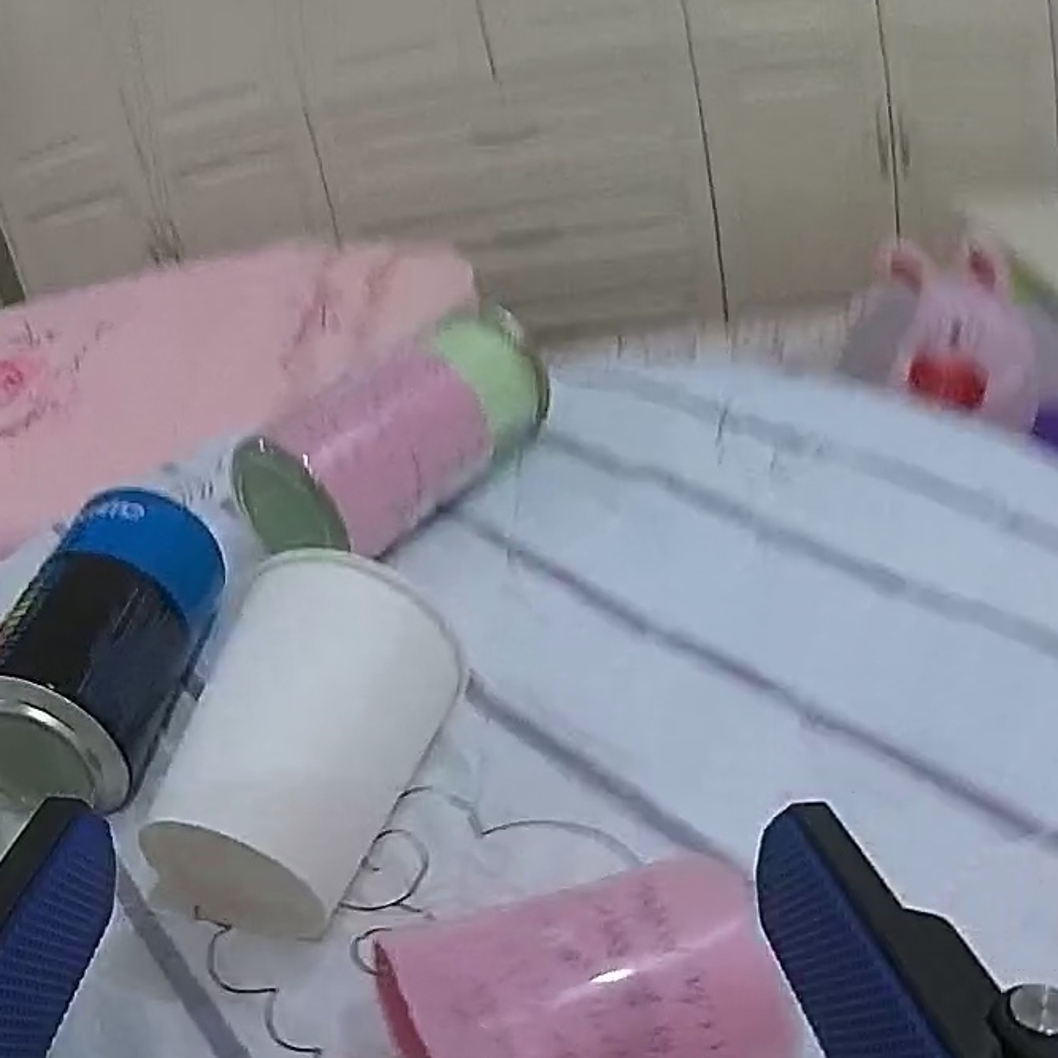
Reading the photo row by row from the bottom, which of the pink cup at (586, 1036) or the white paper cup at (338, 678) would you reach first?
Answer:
The pink cup.
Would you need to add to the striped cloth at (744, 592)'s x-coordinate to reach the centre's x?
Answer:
No.
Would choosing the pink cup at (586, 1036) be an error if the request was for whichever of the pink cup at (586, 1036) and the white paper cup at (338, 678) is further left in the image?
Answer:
Yes.
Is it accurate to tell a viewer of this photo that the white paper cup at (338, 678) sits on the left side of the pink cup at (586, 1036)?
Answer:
Yes.
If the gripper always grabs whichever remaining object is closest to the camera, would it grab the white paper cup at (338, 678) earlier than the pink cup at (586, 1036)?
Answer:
No.
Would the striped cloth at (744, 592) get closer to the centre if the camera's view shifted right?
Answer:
Yes.
